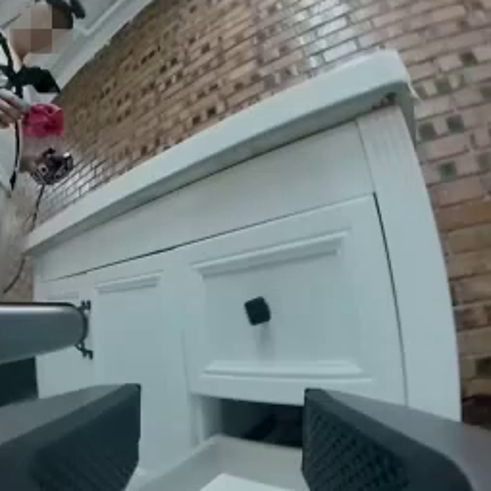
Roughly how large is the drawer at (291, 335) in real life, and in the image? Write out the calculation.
Real span ≈ 21.7 cm
Endpoints: (276, 220), (300, 403)
Apparent span = √((300 − 276)² + (403 − 220)²) = 185 px
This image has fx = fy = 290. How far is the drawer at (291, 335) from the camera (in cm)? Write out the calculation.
Depth = focal length × real span / apparent span = 290 × 21.7 / 185 = 34.0 cm
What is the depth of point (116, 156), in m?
1.471
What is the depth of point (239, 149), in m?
0.365
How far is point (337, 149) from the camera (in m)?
0.312
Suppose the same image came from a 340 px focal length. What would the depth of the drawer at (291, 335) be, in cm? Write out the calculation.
Depth = focal length × real span / apparent span = 340 × 21.7 / 185 = 39.9 cm
